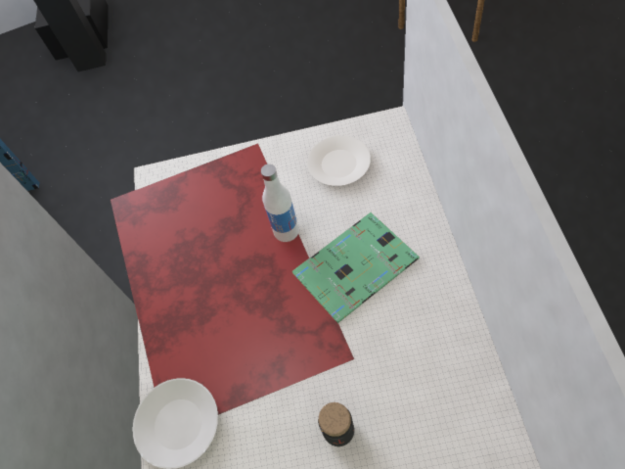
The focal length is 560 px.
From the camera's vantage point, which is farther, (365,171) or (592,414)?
(365,171)

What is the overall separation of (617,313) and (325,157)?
134.2 centimetres

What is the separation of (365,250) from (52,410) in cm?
86.3

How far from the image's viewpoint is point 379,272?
1206 millimetres

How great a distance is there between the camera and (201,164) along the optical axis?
1428 millimetres

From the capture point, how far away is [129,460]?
1.740 metres

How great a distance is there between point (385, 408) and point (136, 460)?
109.5 cm

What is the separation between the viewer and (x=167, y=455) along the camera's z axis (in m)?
1.056

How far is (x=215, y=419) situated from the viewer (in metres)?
1.069

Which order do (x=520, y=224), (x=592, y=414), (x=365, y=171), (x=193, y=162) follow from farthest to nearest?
1. (x=193, y=162)
2. (x=365, y=171)
3. (x=520, y=224)
4. (x=592, y=414)

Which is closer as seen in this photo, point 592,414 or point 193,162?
point 592,414

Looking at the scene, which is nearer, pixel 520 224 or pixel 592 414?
pixel 592 414

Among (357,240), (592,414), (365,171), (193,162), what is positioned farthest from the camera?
(193,162)

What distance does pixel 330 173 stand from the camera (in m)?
1.363

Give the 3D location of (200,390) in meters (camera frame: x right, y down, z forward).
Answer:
(-0.223, 0.310, 1.105)

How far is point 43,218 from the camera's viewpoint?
1522mm

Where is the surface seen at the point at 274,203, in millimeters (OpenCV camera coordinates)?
(-79, -65, 1156)

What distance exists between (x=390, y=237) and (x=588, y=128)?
65.89 inches

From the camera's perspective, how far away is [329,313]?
3.871 feet

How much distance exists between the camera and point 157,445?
1.072 metres

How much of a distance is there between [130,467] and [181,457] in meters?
0.823

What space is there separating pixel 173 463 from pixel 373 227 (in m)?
0.639

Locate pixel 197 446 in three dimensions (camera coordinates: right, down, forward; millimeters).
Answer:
(-221, 406, 1057)
